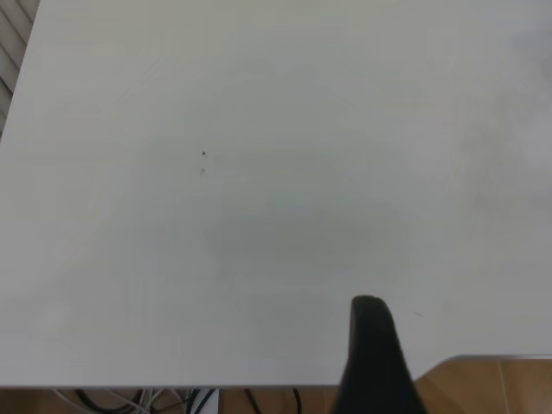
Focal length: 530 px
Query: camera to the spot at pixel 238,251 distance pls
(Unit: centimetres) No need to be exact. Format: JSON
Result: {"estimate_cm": 51}
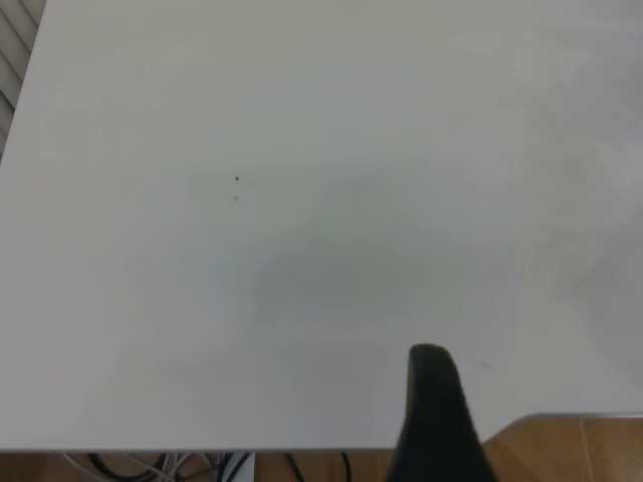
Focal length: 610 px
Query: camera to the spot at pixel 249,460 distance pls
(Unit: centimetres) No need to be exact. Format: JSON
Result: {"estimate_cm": 144}
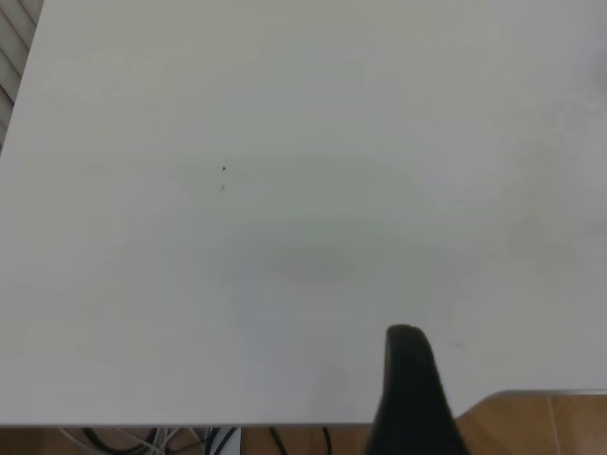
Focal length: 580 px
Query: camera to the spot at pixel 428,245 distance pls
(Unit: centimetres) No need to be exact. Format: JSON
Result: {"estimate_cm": 52}
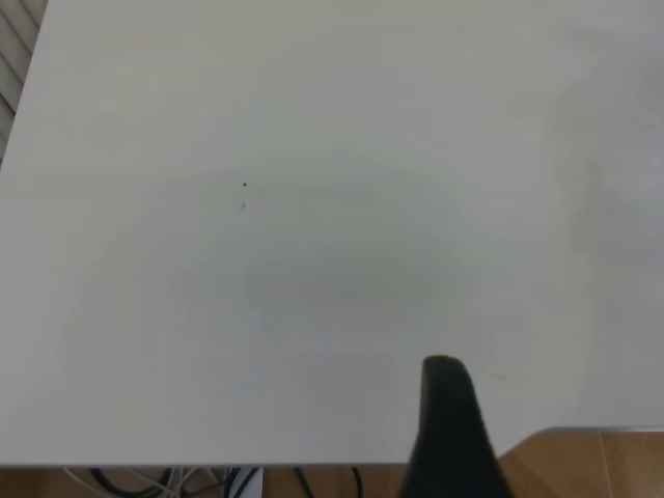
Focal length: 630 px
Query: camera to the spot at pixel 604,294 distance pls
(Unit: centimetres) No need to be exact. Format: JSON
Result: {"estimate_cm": 51}
